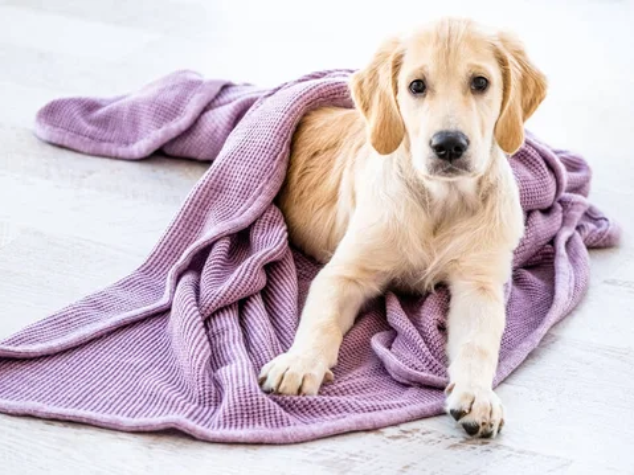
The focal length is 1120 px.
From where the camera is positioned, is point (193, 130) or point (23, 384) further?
point (193, 130)

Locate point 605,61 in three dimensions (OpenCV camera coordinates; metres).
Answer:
(1.26, -0.77, 4.92)

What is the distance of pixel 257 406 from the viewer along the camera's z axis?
2261mm

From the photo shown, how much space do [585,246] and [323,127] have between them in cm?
82

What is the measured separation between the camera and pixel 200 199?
301cm

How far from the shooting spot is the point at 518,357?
2.58 meters

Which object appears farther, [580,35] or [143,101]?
[580,35]

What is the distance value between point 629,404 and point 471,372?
383 mm

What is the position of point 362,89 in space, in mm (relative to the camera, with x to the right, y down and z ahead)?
(106, -350, 2659)

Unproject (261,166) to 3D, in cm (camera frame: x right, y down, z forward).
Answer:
(-15, -19, 306)

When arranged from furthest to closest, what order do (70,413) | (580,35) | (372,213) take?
(580,35) → (372,213) → (70,413)

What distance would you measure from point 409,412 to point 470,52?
2.61ft

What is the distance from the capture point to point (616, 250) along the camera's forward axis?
10.7 feet

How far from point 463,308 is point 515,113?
468mm

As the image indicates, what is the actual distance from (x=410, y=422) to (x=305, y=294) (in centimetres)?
62

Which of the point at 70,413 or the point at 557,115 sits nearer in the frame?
the point at 70,413

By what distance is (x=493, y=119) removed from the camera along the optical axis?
8.34 ft

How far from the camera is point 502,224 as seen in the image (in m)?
2.71

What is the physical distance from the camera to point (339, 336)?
2.53 meters

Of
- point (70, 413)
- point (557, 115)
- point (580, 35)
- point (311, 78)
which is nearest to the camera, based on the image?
point (70, 413)

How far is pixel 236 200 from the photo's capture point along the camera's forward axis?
119 inches

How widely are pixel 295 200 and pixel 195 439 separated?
1013 mm

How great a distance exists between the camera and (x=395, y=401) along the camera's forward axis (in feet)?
7.77
